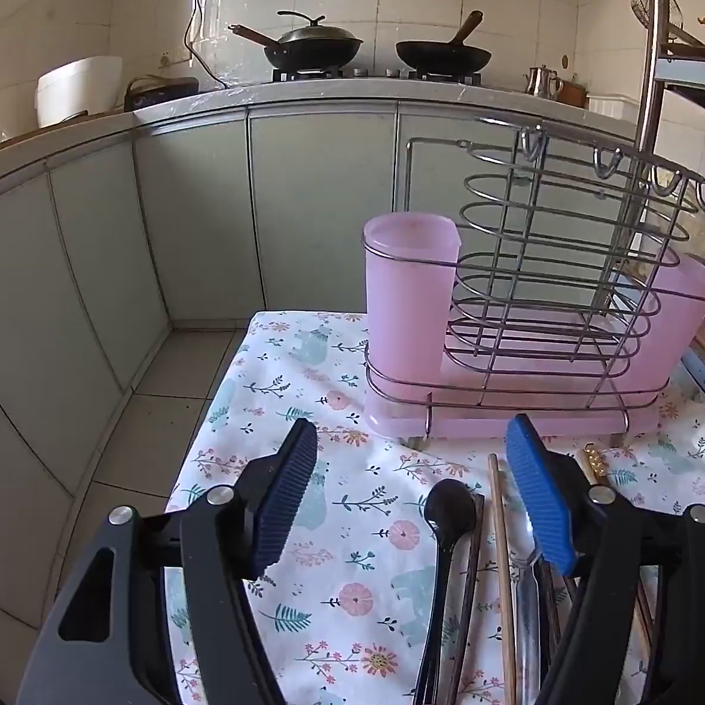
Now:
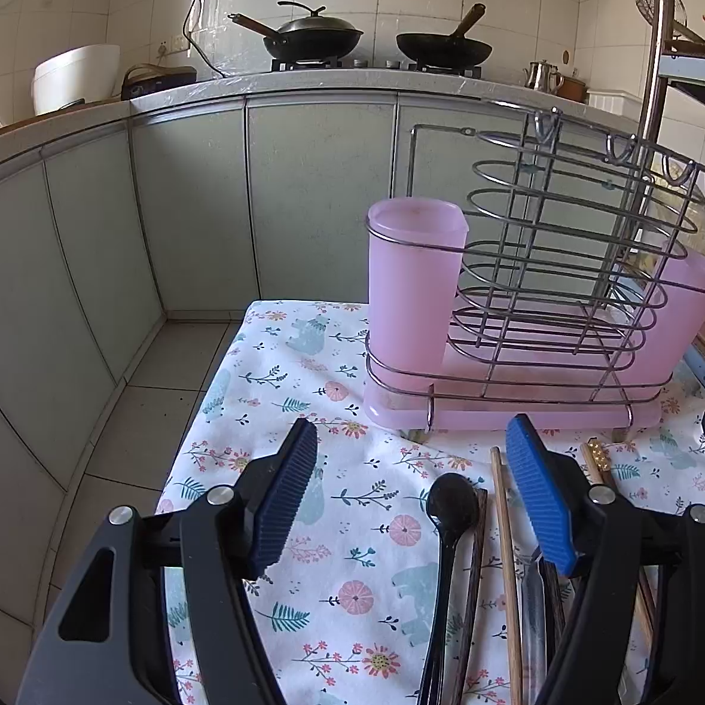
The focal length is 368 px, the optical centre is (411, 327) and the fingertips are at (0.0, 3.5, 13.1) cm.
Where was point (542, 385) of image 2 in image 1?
[539, 393]
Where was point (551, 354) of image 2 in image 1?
[547, 362]
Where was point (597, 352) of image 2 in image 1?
[594, 359]
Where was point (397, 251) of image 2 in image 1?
[392, 266]
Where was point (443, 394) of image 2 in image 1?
[442, 402]
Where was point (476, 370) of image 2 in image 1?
[473, 379]
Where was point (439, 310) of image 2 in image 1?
[435, 321]
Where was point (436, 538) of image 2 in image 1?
[434, 542]
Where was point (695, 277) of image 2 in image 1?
[689, 284]
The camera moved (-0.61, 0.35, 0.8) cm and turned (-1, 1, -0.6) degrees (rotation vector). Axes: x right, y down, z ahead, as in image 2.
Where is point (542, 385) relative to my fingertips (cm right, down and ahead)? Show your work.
In image 1: (539, 393)
Lens distortion: small
Corrected for the turn = (539, 393) rotated by (1, -1, 0.6) degrees = (531, 387)
Parallax in x = 531 - 542 = -11 px
Pixels from centre = 531 - 411 = 120 px
Depth = (focal length · move right - pixels from centre · move ahead) / parallax = (368 · (-0.61) - 120 · 0.8) / (-11) = (-224.48 - 96) / (-11) = -320.48 / (-11) = 29.1 cm
Right of the camera ≈ 11.0 cm
Down from the camera ≈ 4.9 cm
From the fingertips = (right, down, depth) - fingertips = (11.0, 4.9, 29.1) - (0.0, 3.5, 13.1) = (11.0, 1.4, 16.0) cm
Between the fingers? no
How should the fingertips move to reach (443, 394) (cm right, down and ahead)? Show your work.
In image 1: (442, 402)
Lens distortion: small
Corrected for the turn = (442, 402) rotated by (1, -1, 0.6) degrees = (435, 396)
Parallax in x = 435 - 443 = -8 px, too small to triangulate
Depth by eye ≈ 26.6 cm
Right of the camera = (x - centre x) · depth / focal length = (443 - 411) · 26.6 / 368 = 2.3 cm
Down from the camera = (y - centre y) · depth / focal length = (394 - 327) · 26.6 / 368 = 4.8 cm
From the fingertips = (right, down, depth) - fingertips = (2.3, 4.8, 26.6) - (0.0, 3.5, 13.1) = (2.3, 1.3, 13.5) cm
Between the fingers? no
